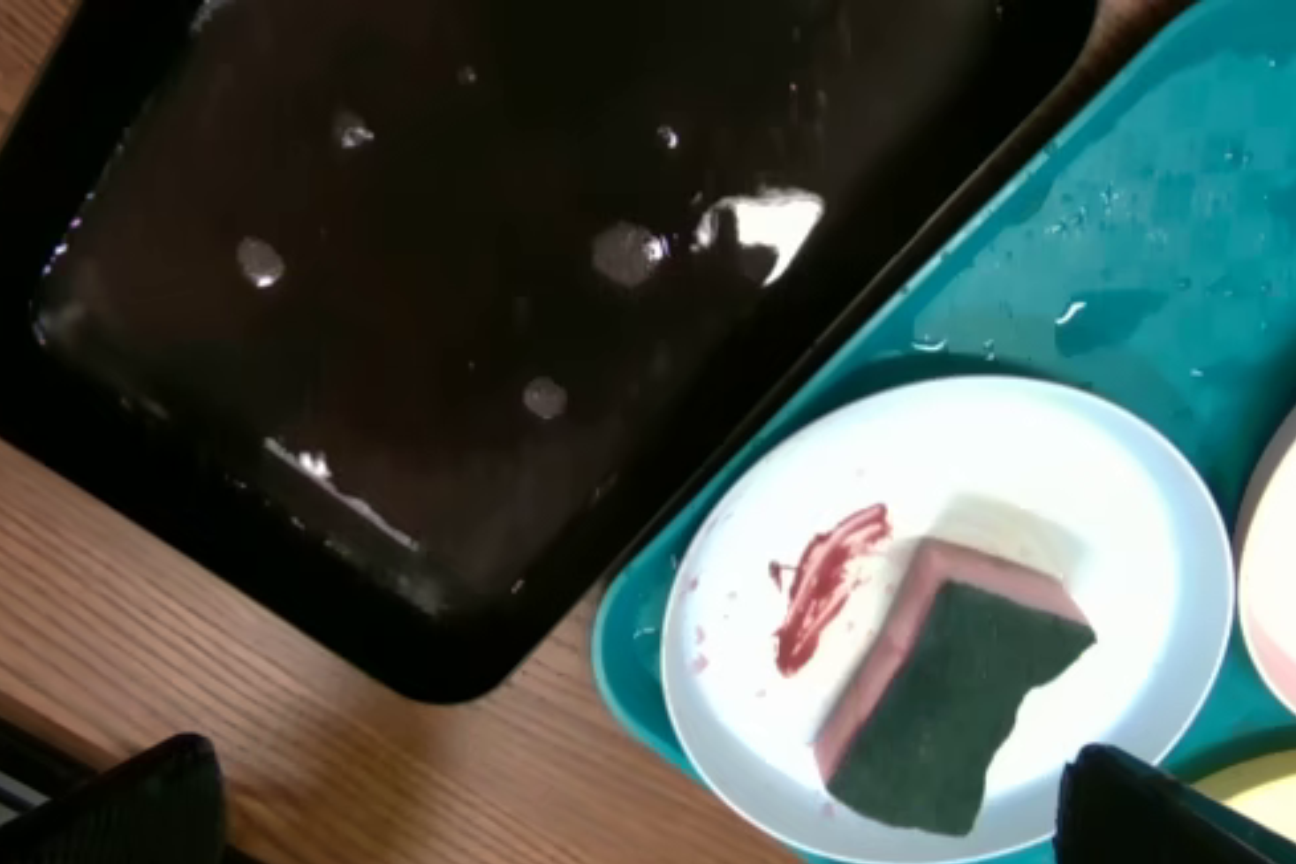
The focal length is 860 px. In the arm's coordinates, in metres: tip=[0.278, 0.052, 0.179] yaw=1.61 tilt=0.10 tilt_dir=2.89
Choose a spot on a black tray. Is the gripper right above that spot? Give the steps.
Black tray: at (565, 123)
Spot straight below the gripper: (622, 380)
Error right in the picture ≈ -0.016 m
Error up in the picture ≈ 0.074 m
Picture right, in the arm's axes = (cos(yaw), sin(yaw)) = (cos(1.61), sin(1.61)) = (-0.039, 0.999)
Picture up, in the arm's axes = (-sin(yaw), cos(yaw)) = (-0.999, -0.039)
Move = error right × picture right + error up × picture up = -0.016 × (-0.039, 0.999) + 0.074 × (-0.999, -0.039) = (-0.073, -0.019) m
Target = tip + move = (0.278, 0.052) + (-0.073, -0.019) = (0.205, 0.033) m
Distance to move = √((-0.073)² + (-0.019)²) = 0.075 m
Lined up (within 0.02 m)? 0.075 ≥ 0.02, so no
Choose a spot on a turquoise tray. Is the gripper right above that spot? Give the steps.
Turquoise tray: at (1249, 208)
Spot straight below the gripper: (622, 380)
Error right in the picture ≈ 0.184 m
Error up in the picture ≈ 0.053 m
Picture right, in the arm's axes = (cos(yaw), sin(yaw)) = (cos(1.61), sin(1.61)) = (-0.039, 0.999)
Picture up, in the arm's axes = (-sin(yaw), cos(yaw)) = (-0.999, -0.039)
Move = error right × picture right + error up × picture up = 0.184 × (-0.039, 0.999) + 0.053 × (-0.999, -0.039) = (-0.060, 0.182) m
Target = tip + move = (0.278, 0.052) + (-0.060, 0.182) = (0.218, 0.234) m
Distance to move = √((-0.060)² + 0.182²) = 0.192 m
Lined up (within 0.02 m)? 0.192 ≥ 0.02, so no
